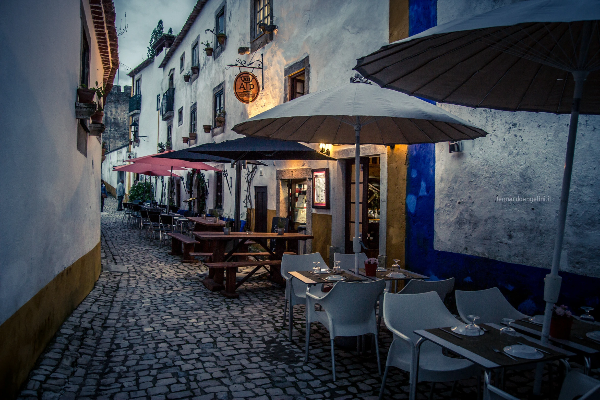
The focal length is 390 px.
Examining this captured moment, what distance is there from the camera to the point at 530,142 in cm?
443

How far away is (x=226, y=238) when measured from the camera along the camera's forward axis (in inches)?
259

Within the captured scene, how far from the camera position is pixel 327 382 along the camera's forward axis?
11.0ft

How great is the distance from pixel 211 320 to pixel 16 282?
2593 millimetres

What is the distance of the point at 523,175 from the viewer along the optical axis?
4.52m

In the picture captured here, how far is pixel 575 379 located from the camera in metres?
2.04

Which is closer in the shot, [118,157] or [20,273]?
[20,273]

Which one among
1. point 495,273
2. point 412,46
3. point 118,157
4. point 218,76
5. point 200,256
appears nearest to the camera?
point 412,46

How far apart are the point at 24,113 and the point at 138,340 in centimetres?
259

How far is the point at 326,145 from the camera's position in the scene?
8008 millimetres

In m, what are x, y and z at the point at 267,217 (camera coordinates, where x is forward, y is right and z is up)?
(10.84, -0.92, -0.48)

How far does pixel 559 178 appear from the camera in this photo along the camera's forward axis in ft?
13.7

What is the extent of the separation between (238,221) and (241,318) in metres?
2.93

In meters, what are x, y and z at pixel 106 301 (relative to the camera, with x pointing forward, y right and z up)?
(5.66, -2.83, -1.48)

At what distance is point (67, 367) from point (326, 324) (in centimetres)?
231

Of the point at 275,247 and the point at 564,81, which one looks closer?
the point at 564,81

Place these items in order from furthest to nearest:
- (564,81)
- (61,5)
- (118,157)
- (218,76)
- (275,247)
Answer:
(118,157) → (218,76) → (275,247) → (61,5) → (564,81)

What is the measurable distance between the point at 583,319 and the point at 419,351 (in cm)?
123

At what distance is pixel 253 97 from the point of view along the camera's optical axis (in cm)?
1052

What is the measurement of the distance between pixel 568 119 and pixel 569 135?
216cm

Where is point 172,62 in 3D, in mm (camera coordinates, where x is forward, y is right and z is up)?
(20922, -6873, 7446)

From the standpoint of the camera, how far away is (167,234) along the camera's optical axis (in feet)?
33.5

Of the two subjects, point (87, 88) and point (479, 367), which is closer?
point (479, 367)
